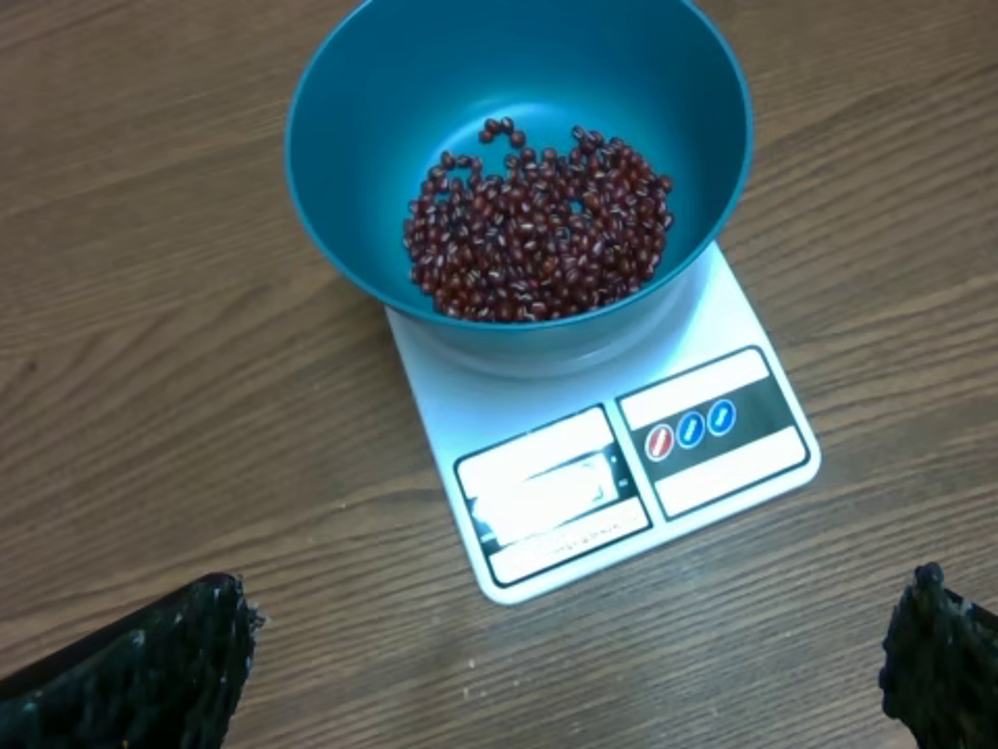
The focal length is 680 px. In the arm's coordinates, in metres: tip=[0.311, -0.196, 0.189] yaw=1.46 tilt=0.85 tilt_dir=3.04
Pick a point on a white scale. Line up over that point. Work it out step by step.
White scale: at (620, 469)
Going straight down, the gripper lands at: (582, 639)
Error right in the picture ≈ 0.016 m
Error up in the picture ≈ 0.066 m
Picture right, in the arm's axes = (cos(yaw), sin(yaw)) = (cos(1.46), sin(1.46)) = (0.111, 0.994)
Picture up, in the arm's axes = (-sin(yaw), cos(yaw)) = (-0.994, 0.111)
Move = error right × picture right + error up × picture up = 0.016 × (0.111, 0.994) + 0.066 × (-0.994, 0.111) = (-0.064, 0.023) m
Goal = tip + move = (0.311, -0.196) + (-0.064, 0.023) = (0.247, -0.173) m
Distance to move = √((-0.064)² + 0.023²) = 0.068 m
Already lined up (within 0.02 m)? 0.068 ≥ 0.02, so no
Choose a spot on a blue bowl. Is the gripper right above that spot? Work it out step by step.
Blue bowl: at (352, 144)
Going straight down, the gripper lands at: (582, 639)
Error right in the picture ≈ -0.094 m
Error up in the picture ≈ 0.184 m
Picture right, in the arm's axes = (cos(yaw), sin(yaw)) = (cos(1.46), sin(1.46)) = (0.111, 0.994)
Picture up, in the arm's axes = (-sin(yaw), cos(yaw)) = (-0.994, 0.111)
Move = error right × picture right + error up × picture up = -0.094 × (0.111, 0.994) + 0.184 × (-0.994, 0.111) = (-0.193, -0.073) m
Goal = tip + move = (0.311, -0.196) + (-0.193, -0.073) = (0.118, -0.269) m
Distance to move = √((-0.193)² + (-0.073)²) = 0.206 m
Lined up (within 0.02 m)? 0.206 ≥ 0.02, so no
